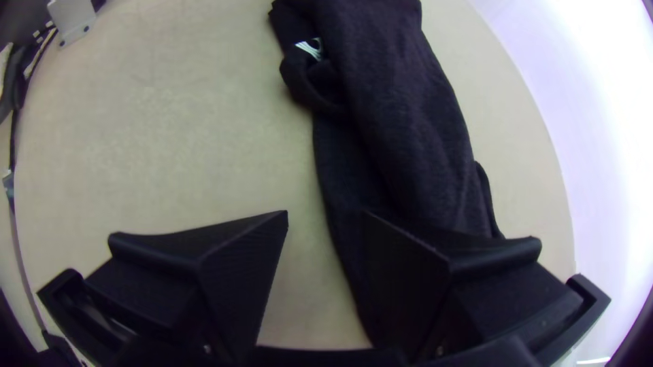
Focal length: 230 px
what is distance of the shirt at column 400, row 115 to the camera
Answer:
4.6 in
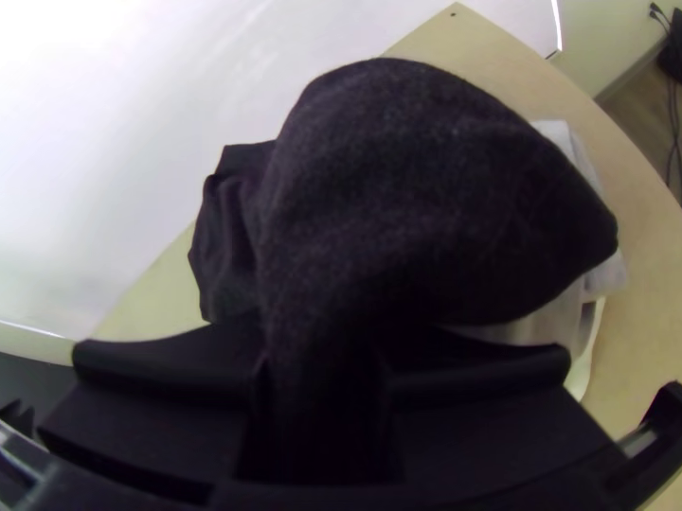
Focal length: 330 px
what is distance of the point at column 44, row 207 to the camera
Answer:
17.3 in
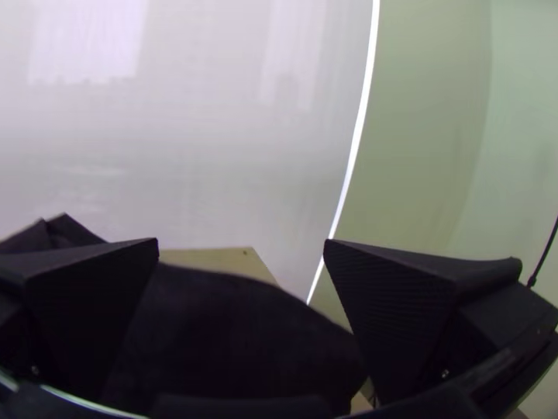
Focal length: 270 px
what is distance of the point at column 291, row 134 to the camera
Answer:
22.0 in
